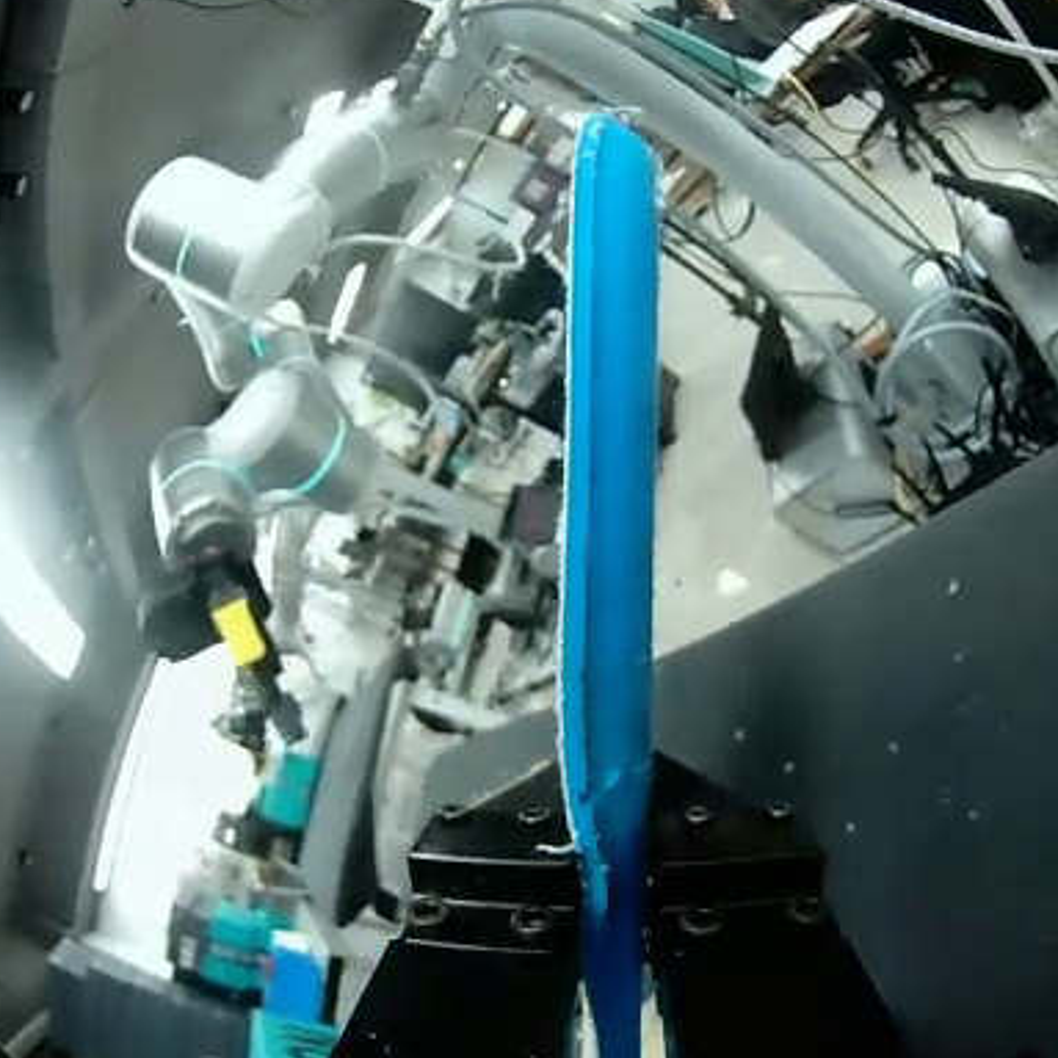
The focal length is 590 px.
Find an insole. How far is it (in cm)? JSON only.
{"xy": [603, 537], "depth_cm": 7.3}
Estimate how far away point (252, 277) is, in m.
0.404
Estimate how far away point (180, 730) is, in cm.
347.2
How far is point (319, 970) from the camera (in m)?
0.971
